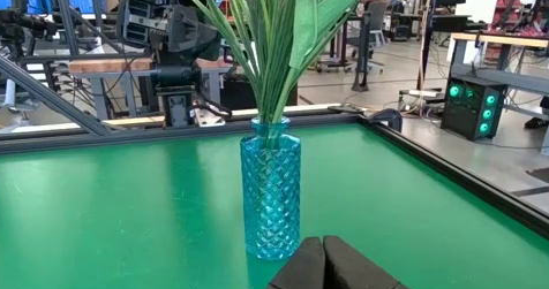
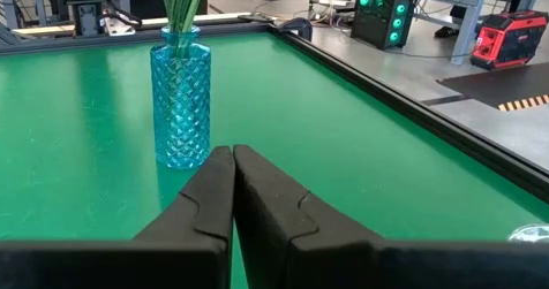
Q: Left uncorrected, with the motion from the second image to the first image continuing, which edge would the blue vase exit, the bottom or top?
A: Bottom
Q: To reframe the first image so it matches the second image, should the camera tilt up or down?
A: Down
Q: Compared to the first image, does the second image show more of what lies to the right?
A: Yes
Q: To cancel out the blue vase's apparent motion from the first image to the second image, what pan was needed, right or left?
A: Left
